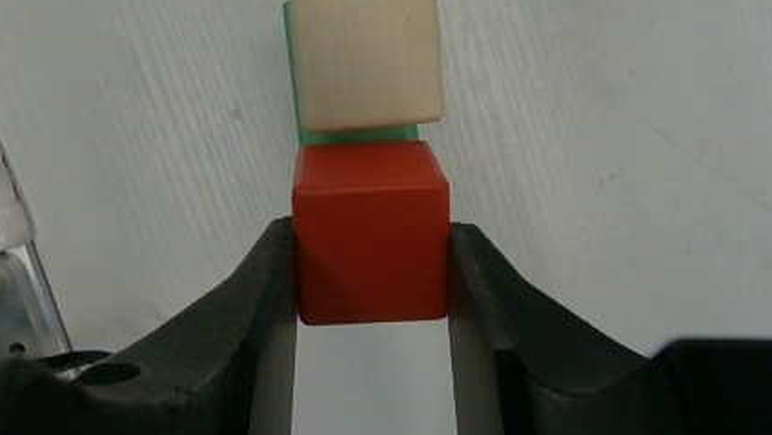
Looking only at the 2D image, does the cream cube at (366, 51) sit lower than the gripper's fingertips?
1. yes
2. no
2
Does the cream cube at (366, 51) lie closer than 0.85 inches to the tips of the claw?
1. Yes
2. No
2
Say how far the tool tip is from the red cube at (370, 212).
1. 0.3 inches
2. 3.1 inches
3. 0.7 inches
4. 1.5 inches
3
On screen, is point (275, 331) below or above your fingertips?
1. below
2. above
1
